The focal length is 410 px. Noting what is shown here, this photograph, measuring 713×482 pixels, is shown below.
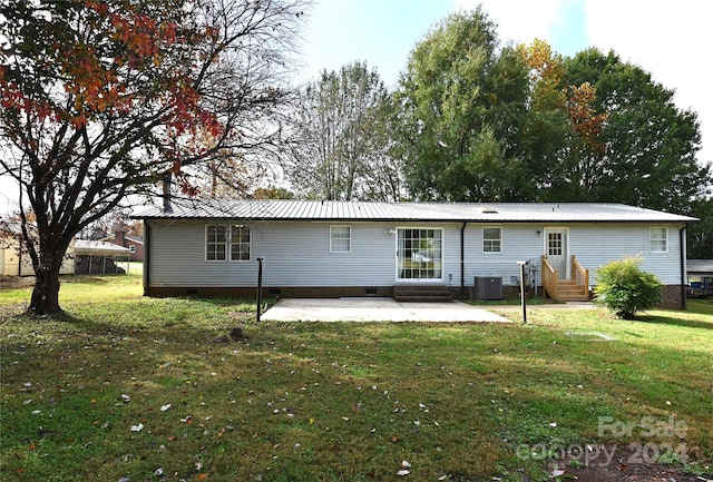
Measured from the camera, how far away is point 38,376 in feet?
15.6

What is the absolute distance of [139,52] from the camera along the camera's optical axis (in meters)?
4.68

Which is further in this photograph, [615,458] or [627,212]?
[627,212]

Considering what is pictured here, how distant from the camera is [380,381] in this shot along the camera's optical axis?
4.81m

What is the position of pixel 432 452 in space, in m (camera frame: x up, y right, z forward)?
(-1.63, 0.59, 3.17)

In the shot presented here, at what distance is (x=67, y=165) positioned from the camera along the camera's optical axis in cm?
802

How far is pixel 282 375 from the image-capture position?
4.95 meters

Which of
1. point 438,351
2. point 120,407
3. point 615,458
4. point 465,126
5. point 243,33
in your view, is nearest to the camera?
point 615,458

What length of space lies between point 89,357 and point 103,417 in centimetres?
245

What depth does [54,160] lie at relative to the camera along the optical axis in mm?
7895

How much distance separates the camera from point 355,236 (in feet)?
47.4

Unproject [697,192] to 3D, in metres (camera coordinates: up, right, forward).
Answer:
(3.09, 21.52, 25.97)

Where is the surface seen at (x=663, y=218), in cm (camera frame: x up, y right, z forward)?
(79, 1083, 1454)

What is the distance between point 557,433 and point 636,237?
14.1m

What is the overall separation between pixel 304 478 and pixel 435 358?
3404mm

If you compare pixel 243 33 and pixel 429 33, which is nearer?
pixel 243 33

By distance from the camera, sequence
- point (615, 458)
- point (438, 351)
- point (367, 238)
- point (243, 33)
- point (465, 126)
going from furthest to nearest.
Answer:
point (465, 126) > point (367, 238) > point (243, 33) > point (438, 351) > point (615, 458)

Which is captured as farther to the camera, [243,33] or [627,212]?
[627,212]

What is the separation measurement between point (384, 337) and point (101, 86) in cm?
560

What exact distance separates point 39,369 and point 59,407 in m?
1.71

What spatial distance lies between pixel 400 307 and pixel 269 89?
670cm

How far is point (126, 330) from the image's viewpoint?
25.7 ft

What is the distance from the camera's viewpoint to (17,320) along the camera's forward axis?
27.6ft
